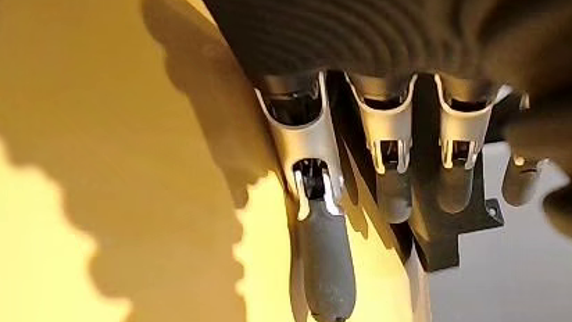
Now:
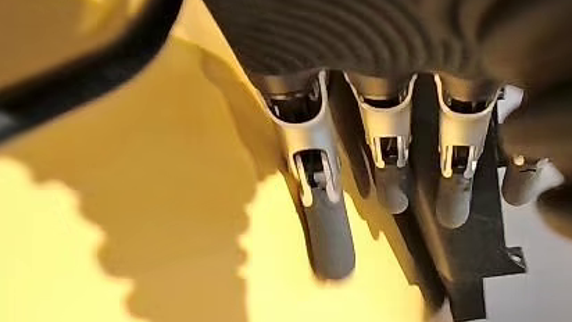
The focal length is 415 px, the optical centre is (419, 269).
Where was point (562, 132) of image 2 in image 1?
on the gripper
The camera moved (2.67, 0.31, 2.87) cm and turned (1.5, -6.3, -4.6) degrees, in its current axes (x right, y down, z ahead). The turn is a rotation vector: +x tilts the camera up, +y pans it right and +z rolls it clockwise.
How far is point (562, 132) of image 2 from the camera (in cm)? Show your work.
Same point in image 1: it moves with the camera, so can't triangulate
Estimated depth ≈ 5.6 cm
